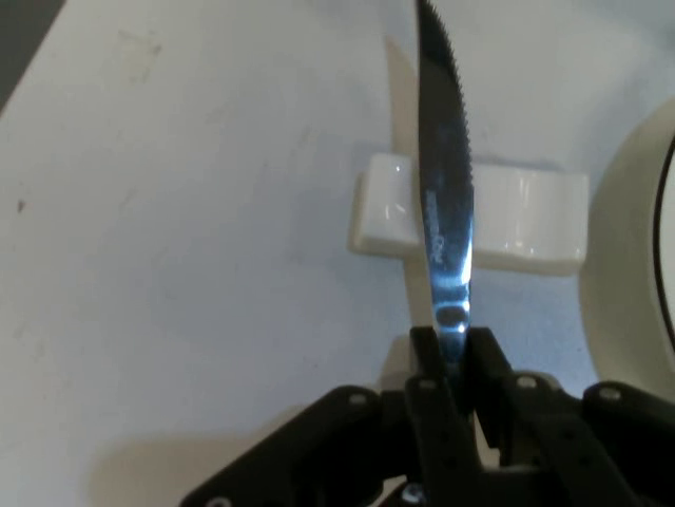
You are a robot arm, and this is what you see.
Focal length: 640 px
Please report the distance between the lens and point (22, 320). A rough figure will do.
0.23 meters
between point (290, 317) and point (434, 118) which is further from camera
point (290, 317)
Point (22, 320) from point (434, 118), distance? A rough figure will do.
0.16 meters
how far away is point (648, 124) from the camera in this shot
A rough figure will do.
0.23 meters
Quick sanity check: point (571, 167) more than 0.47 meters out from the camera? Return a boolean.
false
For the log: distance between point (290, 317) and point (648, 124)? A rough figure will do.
0.15 meters
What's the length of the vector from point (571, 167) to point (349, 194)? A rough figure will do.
0.08 meters
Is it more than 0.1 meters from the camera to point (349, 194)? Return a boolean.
true
